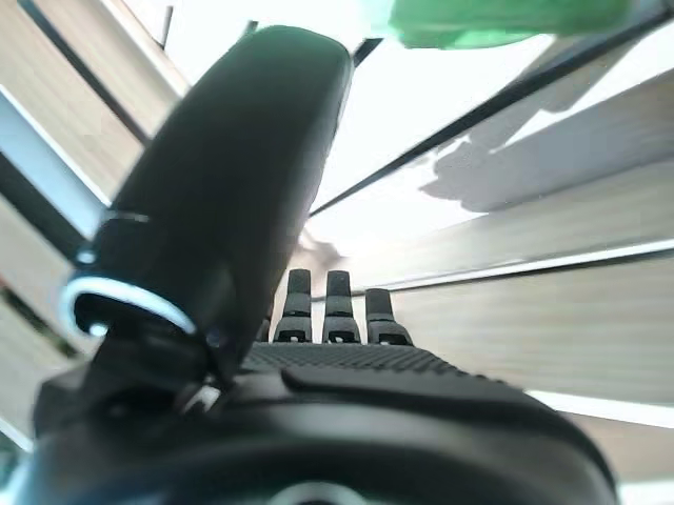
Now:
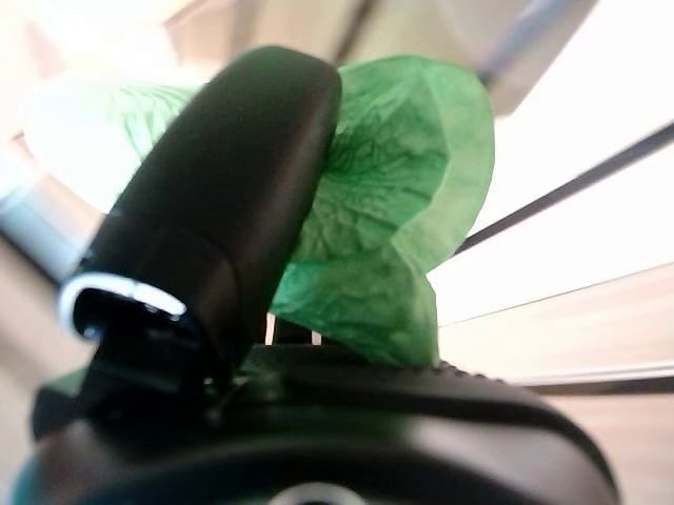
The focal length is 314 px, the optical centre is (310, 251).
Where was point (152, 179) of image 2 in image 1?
on the gripper
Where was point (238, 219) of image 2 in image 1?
on the gripper
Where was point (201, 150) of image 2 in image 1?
on the gripper
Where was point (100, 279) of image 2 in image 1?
on the gripper
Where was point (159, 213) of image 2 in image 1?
on the gripper
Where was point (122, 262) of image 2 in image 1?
on the gripper
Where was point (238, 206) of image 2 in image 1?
on the gripper
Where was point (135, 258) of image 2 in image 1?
on the gripper
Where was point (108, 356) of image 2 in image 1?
on the gripper
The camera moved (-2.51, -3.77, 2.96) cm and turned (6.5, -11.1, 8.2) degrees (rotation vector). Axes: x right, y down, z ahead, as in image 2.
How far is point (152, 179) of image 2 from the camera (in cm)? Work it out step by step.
Same point in image 1: it moves with the camera, so can't triangulate
Estimated depth ~ 5.5 cm
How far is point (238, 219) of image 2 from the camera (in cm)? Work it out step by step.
Same point in image 1: it moves with the camera, so can't triangulate
Estimated depth ~ 5.5 cm
